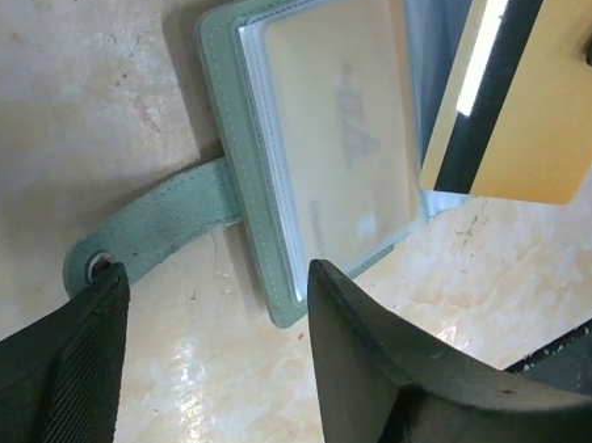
Input: Assess if the point at (x=95, y=85) is at a larger distance from the camera than the point at (x=239, y=161).
Output: no
Input: How far is the point at (x=187, y=240) from where the picture was taken? Tell me briefly.
Output: Close to 16.6 cm.
Input: Can you tell if the point at (x=294, y=123) is more than 30 cm away from the camera?
Output: no
Input: How far does the camera sit from the point at (x=423, y=58)? Answer in a sentence.
Output: I'd estimate 19.1 cm.
Input: What's the depth to the point at (x=243, y=355)? Tell me briefly.
Output: Close to 19.9 cm.
Input: How far is it from the point at (x=240, y=393) over to the point at (x=243, y=355)? Answer in a sentence.
Output: I'd say 1.6 cm.
Input: How far is the point at (x=240, y=393) from where the picture was taken? Tell me briefly.
Output: Roughly 20.5 cm from the viewpoint.
